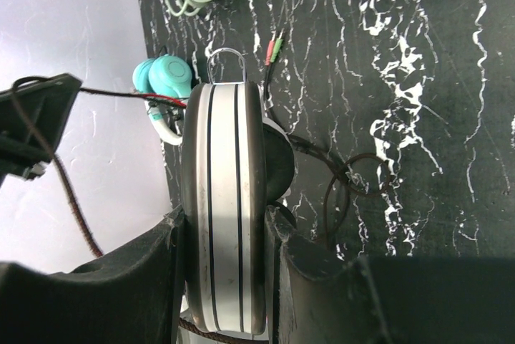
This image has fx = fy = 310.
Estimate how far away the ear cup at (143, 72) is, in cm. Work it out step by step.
True size ≈ 6.4 cm
Edges: (142, 92), (144, 61)
Apparent size = √((144 - 142)² + (92 - 61)²) = 31 px
Distance = focal length × true size / apparent size = 310 × 6.4 / 31 = 64.0 cm
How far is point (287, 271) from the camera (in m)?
0.071
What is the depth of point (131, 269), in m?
0.069
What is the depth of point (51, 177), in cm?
66.7
